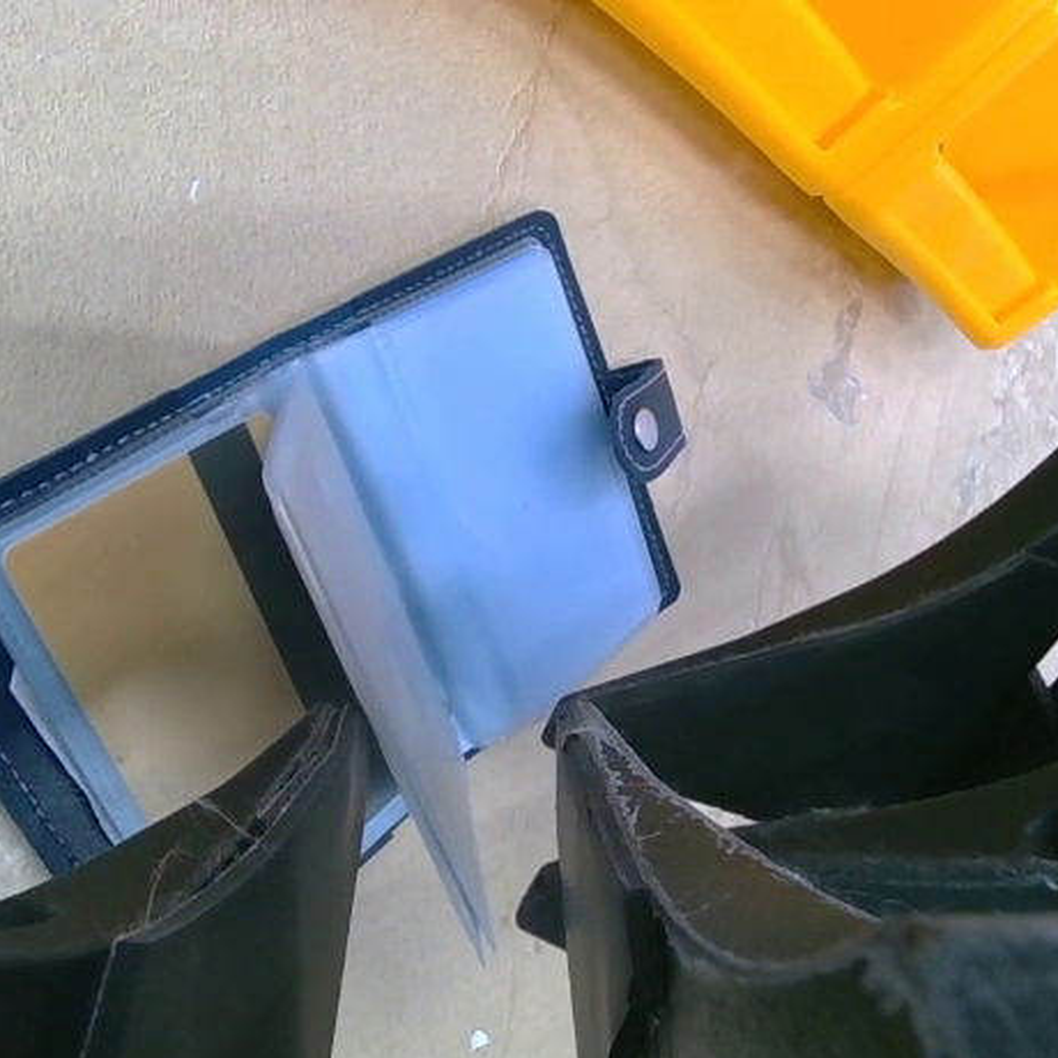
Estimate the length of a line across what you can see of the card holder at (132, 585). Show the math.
Real span ≈ 15.1 cm
Edges: (23, 828), (649, 502)
Apparent span = √((649 - 23)² + (828 - 502)²) = 706 px
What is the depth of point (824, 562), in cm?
33.5
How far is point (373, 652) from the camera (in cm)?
20.0
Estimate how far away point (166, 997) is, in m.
0.062
